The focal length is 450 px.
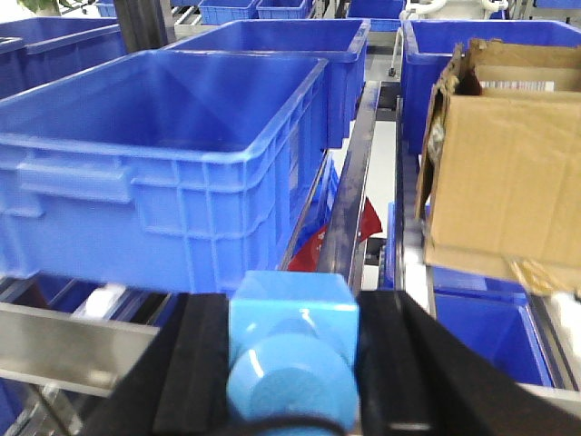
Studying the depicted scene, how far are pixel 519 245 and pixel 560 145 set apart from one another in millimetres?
108

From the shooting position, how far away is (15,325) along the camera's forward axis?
453 mm

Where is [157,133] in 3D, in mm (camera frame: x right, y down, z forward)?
(-238, -128, 825)

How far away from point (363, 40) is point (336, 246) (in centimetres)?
51.3

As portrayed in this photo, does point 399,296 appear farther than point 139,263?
No

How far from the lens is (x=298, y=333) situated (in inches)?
3.92

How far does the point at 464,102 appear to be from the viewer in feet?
1.360

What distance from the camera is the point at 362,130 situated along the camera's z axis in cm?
85.1

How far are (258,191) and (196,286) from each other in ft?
0.395

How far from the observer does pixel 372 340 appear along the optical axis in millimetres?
98

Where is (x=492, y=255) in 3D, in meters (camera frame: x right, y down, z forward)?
(0.214, 0.055, 0.475)

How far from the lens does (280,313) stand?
0.102m

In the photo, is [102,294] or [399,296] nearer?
[399,296]

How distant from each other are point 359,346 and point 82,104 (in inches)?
24.49

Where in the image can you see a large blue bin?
(163, 154)

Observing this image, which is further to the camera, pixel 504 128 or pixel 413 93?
pixel 413 93

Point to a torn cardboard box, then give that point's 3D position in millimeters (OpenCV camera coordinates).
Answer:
[500,173], at (202, -28, 432)

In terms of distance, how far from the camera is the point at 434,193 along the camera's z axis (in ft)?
1.543

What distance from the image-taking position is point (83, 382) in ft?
1.492

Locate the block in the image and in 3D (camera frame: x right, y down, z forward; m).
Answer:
(292, 327), at (0.001, 0.028, 0.101)
